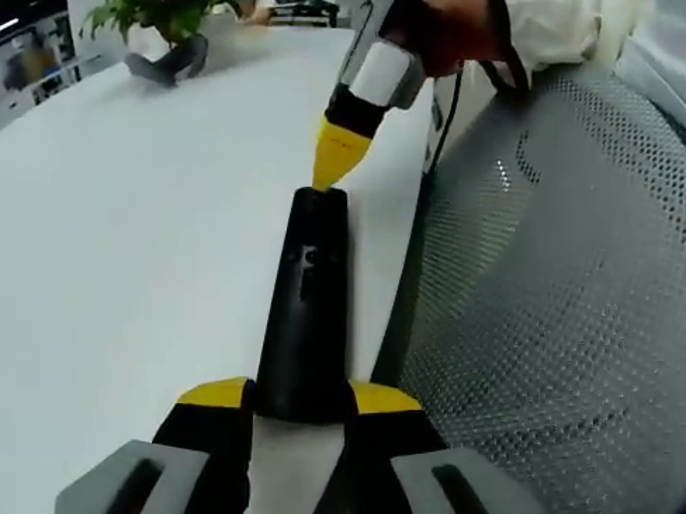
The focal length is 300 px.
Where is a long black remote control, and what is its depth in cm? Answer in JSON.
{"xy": [304, 299], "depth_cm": 13.1}
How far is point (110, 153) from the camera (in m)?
0.29
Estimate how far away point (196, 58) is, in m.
0.49
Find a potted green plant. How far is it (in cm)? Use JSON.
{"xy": [163, 0], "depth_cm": 40.9}
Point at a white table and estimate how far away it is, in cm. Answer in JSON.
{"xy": [90, 236], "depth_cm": 18.9}
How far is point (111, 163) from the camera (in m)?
0.27
